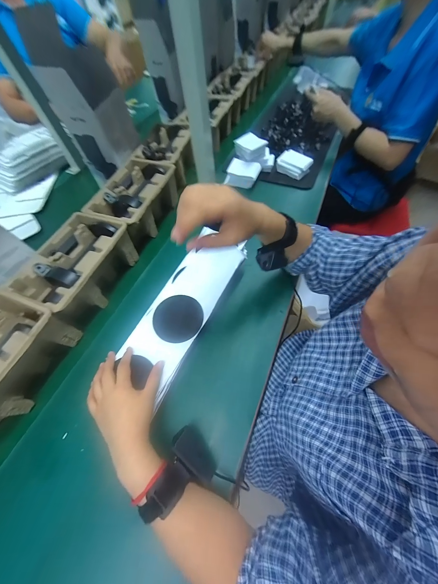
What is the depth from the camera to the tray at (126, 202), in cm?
54.7
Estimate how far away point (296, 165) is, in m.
0.617
